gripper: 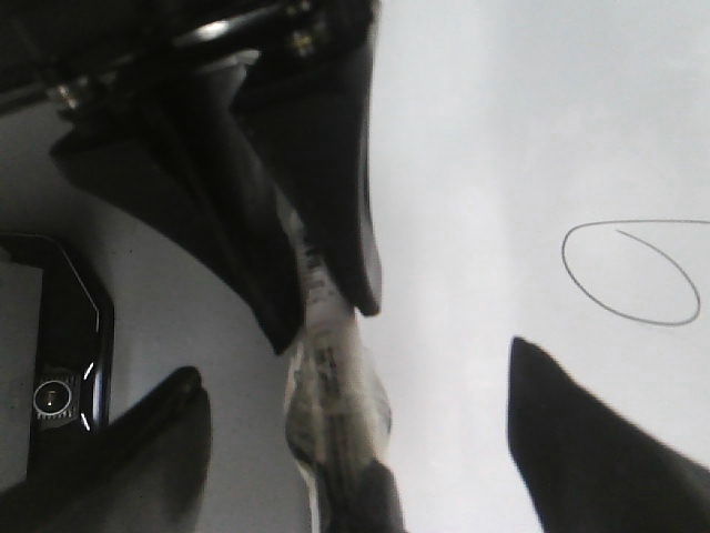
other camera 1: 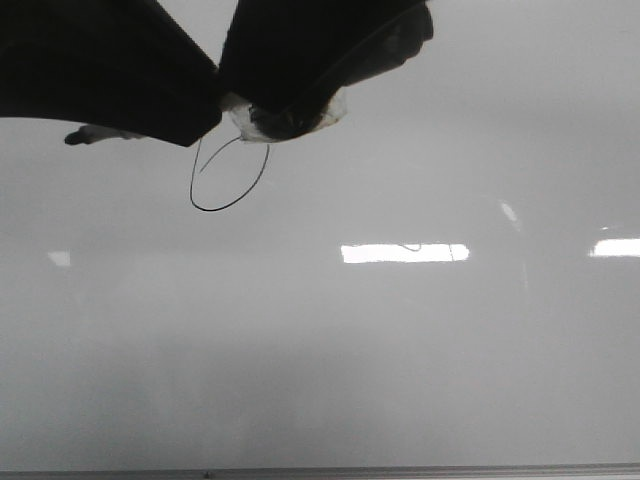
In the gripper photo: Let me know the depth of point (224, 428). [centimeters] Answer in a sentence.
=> The depth at point (224, 428) is 108.1 cm.
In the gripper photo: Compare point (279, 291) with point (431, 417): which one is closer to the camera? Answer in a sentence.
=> Of the two, point (279, 291) and point (431, 417), the one nearest the camera is point (279, 291).
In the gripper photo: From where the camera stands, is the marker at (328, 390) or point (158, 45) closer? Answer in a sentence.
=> Between the marker at (328, 390) and point (158, 45), the one more in the foreground is point (158, 45).
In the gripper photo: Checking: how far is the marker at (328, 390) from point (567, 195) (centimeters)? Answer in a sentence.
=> Between the marker at (328, 390) and point (567, 195), the distance is 26.0 cm.
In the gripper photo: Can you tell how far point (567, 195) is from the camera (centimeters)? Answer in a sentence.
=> The photo places point (567, 195) at a depth of 34.0 cm.
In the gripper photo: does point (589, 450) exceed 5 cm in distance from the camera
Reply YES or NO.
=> YES.
